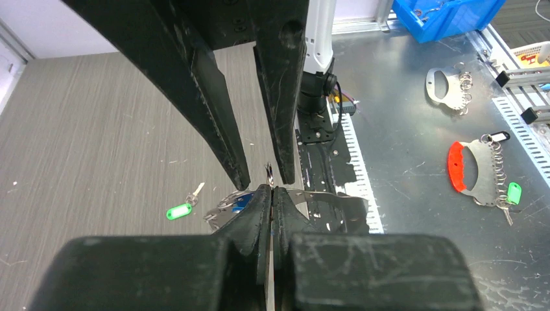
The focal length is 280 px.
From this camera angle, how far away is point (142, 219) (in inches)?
20.90

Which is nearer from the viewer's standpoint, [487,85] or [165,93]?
[165,93]

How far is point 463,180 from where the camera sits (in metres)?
0.54

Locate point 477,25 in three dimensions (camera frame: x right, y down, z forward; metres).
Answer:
(0.548, -0.357, 0.749)

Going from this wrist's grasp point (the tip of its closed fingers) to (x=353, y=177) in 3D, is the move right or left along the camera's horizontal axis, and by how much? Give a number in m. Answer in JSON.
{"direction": "right", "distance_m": 0.159}

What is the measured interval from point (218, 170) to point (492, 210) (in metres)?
0.53

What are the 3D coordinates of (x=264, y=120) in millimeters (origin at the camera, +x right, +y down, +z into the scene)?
(-24, -83, 637)

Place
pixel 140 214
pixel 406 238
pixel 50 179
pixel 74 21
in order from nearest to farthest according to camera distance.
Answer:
pixel 406 238
pixel 140 214
pixel 50 179
pixel 74 21

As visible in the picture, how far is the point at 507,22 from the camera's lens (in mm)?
2035

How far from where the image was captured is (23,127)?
0.66m

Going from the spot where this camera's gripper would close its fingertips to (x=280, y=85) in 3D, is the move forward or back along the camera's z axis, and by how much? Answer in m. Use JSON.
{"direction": "back", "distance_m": 0.043}

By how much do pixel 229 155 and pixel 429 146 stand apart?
574 mm

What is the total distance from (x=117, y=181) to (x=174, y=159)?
0.12 m

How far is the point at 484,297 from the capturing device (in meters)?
0.44

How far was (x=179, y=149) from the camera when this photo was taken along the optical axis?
1.991 ft

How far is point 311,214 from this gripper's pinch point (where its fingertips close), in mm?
390

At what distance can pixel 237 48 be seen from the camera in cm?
76.9

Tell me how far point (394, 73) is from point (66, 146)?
0.79 metres

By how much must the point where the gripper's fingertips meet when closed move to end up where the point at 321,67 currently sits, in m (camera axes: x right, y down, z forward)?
(0.085, -0.176, 0.344)

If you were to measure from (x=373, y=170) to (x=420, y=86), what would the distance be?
274mm

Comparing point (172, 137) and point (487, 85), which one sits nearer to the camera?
point (172, 137)

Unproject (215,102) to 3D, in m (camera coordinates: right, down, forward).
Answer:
(-0.025, -0.023, 0.116)

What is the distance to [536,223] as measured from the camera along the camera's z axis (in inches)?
19.54

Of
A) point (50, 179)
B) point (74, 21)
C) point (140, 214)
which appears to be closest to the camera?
point (140, 214)

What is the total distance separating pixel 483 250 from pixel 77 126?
2.859ft

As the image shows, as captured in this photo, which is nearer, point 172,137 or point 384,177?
point 384,177

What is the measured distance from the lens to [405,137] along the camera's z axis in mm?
600
